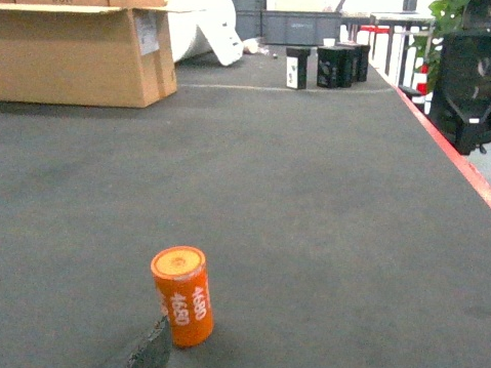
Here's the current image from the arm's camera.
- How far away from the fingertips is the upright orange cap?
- The upright orange cap is 10.3 inches away.
